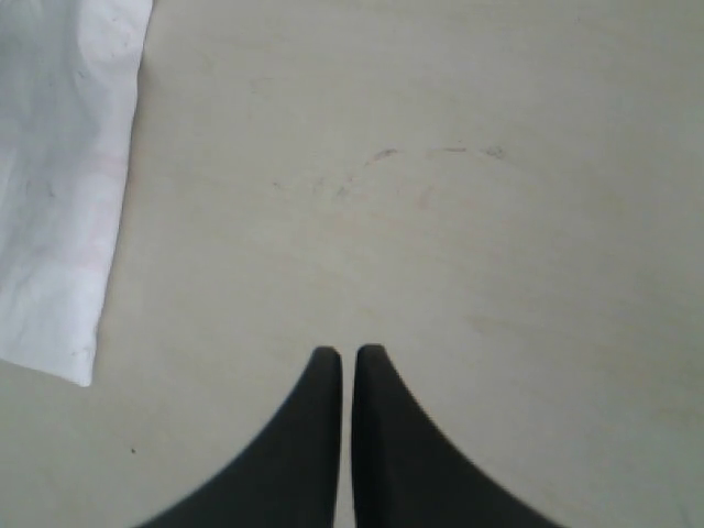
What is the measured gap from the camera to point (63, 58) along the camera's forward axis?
0.349 metres

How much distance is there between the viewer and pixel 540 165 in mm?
202

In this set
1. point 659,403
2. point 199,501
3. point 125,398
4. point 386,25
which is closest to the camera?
point 199,501

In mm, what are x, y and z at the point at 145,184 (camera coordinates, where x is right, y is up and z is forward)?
(-125, 35, 332)

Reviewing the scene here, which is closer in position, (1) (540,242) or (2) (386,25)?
(1) (540,242)

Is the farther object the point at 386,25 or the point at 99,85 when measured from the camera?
the point at 99,85

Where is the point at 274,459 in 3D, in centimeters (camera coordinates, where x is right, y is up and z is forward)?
(-1.0, -2.9, 7.4)

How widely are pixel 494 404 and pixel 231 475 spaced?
14.9cm

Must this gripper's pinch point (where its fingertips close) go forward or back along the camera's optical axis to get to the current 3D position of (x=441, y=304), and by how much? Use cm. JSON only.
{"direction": "forward", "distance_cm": 9.5}

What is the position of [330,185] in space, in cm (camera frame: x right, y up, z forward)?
(-0.9, 2.6, 25.4)

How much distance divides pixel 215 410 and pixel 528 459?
0.156 m

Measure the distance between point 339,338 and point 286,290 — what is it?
0.125 feet

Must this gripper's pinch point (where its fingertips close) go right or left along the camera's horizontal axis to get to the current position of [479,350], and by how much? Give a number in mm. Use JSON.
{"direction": "right", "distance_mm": 49}

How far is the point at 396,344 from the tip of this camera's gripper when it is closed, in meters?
0.106

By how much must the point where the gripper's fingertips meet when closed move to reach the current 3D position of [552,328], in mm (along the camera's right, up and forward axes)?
(72, 1, 71)

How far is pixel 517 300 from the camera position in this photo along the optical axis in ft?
0.654

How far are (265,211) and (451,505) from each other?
0.729 feet

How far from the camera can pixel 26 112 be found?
0.373 m

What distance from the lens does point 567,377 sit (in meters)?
0.187

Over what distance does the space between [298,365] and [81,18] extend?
9.64 inches

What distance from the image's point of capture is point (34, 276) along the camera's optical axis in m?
0.335

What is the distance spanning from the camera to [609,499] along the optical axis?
0.175 metres

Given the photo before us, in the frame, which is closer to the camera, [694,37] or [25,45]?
[694,37]

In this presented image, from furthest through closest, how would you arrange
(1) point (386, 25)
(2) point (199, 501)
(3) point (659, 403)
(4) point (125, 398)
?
(4) point (125, 398)
(1) point (386, 25)
(3) point (659, 403)
(2) point (199, 501)

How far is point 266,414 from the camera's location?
25.7 centimetres

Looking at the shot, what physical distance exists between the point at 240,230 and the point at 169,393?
0.320 ft

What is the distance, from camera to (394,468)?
0.072 m
